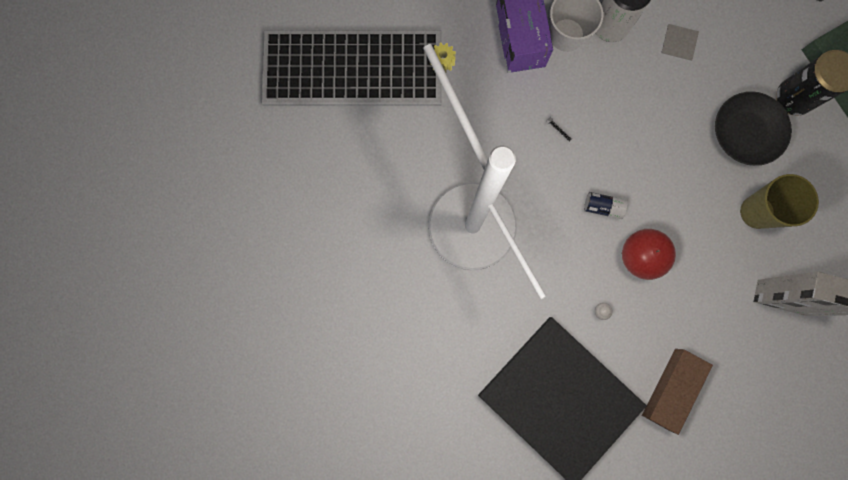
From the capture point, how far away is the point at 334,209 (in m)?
1.097

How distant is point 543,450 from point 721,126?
603mm

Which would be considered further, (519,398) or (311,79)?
(311,79)

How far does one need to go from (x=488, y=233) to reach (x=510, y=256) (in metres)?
0.053

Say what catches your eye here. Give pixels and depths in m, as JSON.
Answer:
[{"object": "battery", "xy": [605, 205], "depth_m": 1.062}, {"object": "ball", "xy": [603, 311], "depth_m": 1.046}]

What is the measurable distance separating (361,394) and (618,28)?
2.361 ft

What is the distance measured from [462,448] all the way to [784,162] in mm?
707

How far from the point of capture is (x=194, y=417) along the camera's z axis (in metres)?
1.056

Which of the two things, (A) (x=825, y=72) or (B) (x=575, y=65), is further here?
(B) (x=575, y=65)

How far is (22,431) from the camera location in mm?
1055

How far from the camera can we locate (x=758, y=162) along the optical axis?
1.083 m

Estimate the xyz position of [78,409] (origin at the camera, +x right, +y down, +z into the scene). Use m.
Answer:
(-0.550, 0.270, 1.059)

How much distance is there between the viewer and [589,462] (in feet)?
3.342

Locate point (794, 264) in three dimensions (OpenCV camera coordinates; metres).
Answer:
(0.602, 0.040, 1.081)

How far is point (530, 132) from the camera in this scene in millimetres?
1112

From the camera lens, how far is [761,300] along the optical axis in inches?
41.20

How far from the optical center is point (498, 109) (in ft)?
3.666
